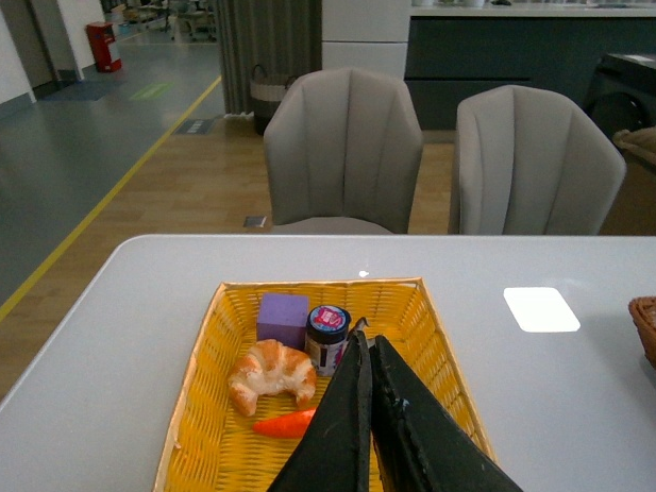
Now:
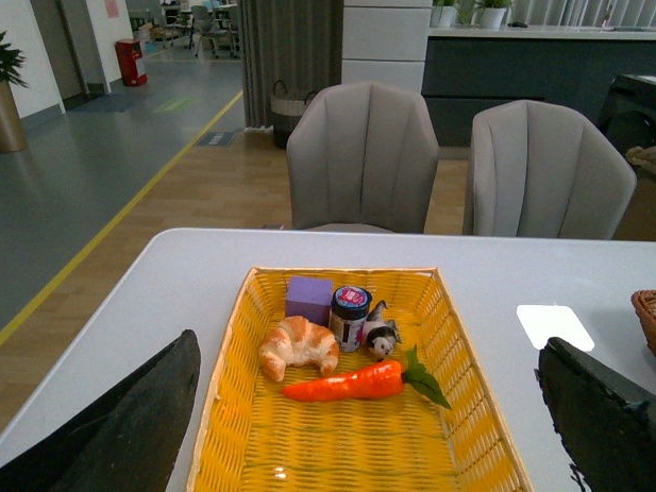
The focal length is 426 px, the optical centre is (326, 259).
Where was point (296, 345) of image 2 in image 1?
[268, 374]
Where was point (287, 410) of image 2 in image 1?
[259, 449]
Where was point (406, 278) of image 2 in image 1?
[389, 290]
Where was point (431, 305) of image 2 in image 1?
[416, 320]
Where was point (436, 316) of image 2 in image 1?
[422, 332]
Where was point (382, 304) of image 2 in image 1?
[362, 321]
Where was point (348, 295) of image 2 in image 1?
[324, 317]
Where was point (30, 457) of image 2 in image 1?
on the gripper
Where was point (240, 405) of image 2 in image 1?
[206, 448]
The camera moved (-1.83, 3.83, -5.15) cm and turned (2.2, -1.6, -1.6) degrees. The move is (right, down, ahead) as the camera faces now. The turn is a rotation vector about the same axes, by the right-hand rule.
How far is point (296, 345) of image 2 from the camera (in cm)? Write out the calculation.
In image 1: (268, 374)
Lens distortion: small
Corrected for the turn = (268, 374) rotated by (-2.2, 1.6, 1.6) degrees = (276, 390)
Shift in y = 390 - 345 = 45 px
Pixels from centre = 390 - 259 = 131 px
Depth = (focal length * move down - pixels from centre * move ahead) / shift = (426 * 3.83 - 131 * (-5.15)) / 45 = (1631.58 - (-674.65)) / 45 = 2306.23 / 45 = 51.2 cm
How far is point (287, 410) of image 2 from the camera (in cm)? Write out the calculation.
In image 1: (259, 449)
Lens distortion: small
Corrected for the turn = (259, 449) rotated by (-2.2, 1.6, 1.6) degrees = (264, 466)
Shift in y = 466 - 410 = 56 px
Pixels from centre = 466 - 259 = 207 px
Depth = (focal length * move down - pixels from centre * move ahead) / shift = (426 * 3.83 - 207 * (-5.15)) / 56 = (1631.58 - (-1066.05)) / 56 = 2697.63 / 56 = 48.2 cm
